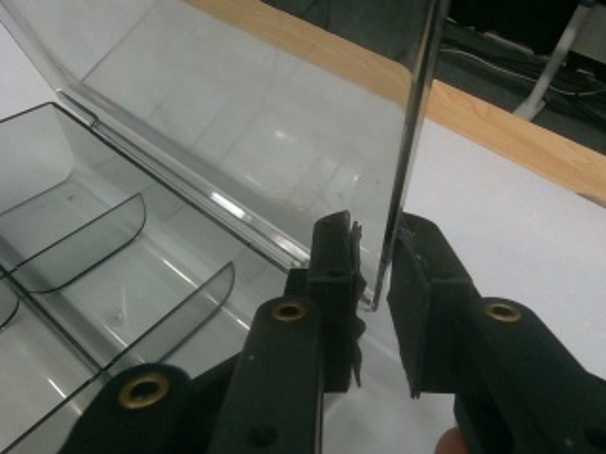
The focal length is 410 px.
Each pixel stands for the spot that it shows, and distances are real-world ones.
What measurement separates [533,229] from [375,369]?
131 millimetres

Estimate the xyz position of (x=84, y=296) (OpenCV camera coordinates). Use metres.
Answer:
(-0.094, 0.030, 0.183)

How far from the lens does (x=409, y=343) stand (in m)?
0.083

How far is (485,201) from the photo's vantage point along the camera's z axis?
24.1cm

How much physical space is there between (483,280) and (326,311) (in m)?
0.155

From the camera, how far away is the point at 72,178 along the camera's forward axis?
0.758 ft

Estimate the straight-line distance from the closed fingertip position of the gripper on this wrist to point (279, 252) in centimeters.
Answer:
4.2

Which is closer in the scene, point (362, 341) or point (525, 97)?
point (362, 341)

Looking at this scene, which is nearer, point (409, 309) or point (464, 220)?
point (409, 309)

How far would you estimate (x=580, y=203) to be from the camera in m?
0.247

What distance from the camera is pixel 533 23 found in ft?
5.643

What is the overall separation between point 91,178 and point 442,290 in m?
0.215

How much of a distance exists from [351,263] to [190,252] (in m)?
0.133

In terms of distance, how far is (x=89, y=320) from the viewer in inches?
6.93

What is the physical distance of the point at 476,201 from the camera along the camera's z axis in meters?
0.241

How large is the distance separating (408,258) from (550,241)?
0.181 meters

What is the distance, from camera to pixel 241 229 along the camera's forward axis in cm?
15.6

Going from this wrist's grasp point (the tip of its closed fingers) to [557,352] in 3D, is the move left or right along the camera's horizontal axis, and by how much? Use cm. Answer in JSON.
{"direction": "right", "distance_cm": 2.0}

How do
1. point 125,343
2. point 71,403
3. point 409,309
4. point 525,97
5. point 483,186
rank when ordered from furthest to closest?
point 525,97 > point 483,186 > point 125,343 > point 71,403 > point 409,309

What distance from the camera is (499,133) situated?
0.326 m

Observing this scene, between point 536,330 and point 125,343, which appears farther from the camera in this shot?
point 125,343

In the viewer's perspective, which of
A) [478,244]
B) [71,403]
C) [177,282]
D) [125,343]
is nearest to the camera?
[71,403]

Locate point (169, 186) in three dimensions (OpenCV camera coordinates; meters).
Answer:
(-0.054, -0.017, 0.173)

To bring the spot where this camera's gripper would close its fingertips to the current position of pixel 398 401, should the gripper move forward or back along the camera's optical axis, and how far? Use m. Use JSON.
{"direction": "forward", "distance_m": 0.050}

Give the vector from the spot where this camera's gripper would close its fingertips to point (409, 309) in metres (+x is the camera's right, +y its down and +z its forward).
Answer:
(0.006, 0.010, -0.028)

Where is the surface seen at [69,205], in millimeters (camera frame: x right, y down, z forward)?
(-119, -11, 218)

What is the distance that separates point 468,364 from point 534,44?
7.039ft
